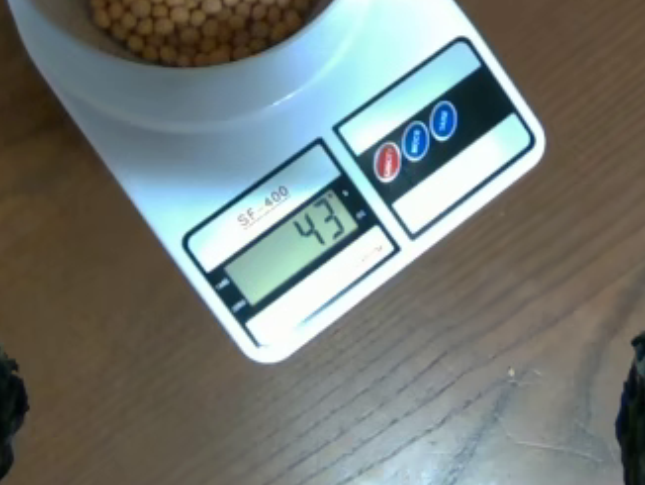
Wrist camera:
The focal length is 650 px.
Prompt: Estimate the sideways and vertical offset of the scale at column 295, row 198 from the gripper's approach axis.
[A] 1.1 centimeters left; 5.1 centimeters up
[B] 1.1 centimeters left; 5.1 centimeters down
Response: B

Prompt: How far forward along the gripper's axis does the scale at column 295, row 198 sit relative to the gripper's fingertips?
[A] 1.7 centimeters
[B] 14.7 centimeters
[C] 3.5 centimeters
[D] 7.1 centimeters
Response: B

